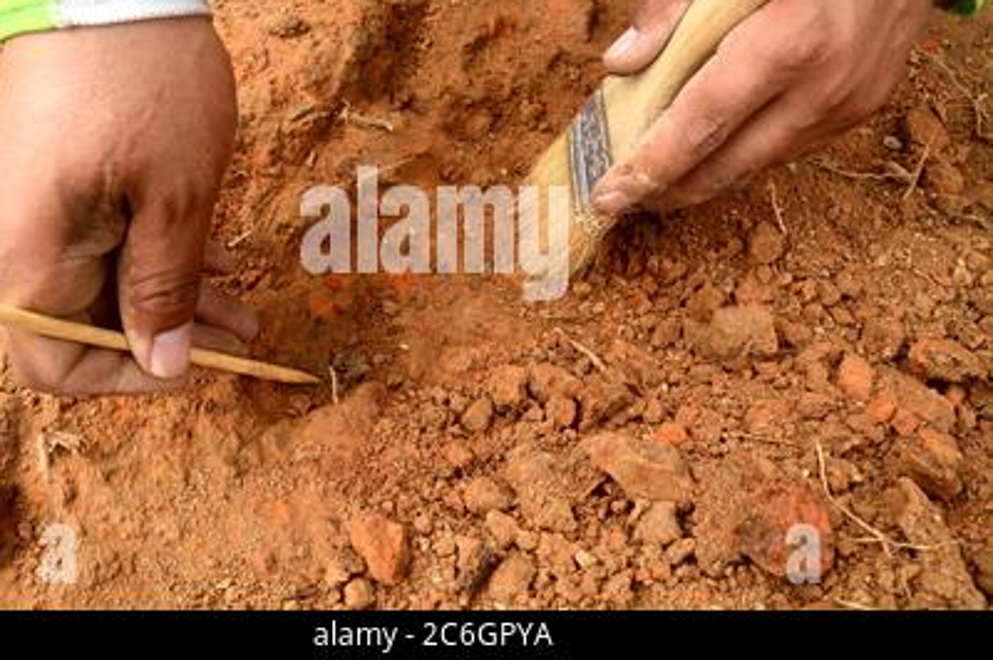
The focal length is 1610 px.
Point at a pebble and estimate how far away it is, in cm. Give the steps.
Pixel: (641, 467)
Endpoints: (584, 442), (688, 487)
Size in the image = √((688 - 584)² + (487 - 442)²) = 113 px
True size ≈ 3.9 cm
Depth = focal length · true size / size in the image = 1610 · 3.9 / 113 = 55.6 cm
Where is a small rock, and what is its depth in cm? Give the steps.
Pixel: (758, 517)
Endpoints: (696, 499), (832, 539)
Size in the image = √((832 - 696)² + (539 - 499)²) = 142 px
True size ≈ 4.7 cm
Depth = focal length · true size / size in the image = 1610 · 4.7 / 142 = 53.3 cm
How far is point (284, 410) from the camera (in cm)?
58.6
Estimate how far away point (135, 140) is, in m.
0.476
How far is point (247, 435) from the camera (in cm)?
57.2
